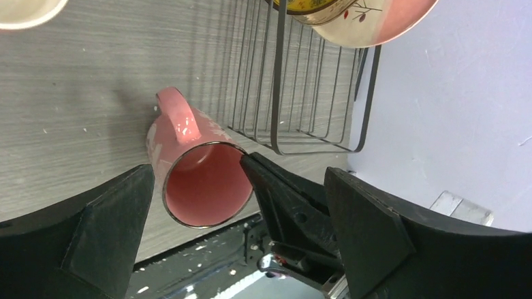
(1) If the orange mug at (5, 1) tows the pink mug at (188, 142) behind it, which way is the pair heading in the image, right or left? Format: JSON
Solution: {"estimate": "left"}
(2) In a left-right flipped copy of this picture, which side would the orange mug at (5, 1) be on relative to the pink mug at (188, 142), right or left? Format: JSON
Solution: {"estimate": "right"}
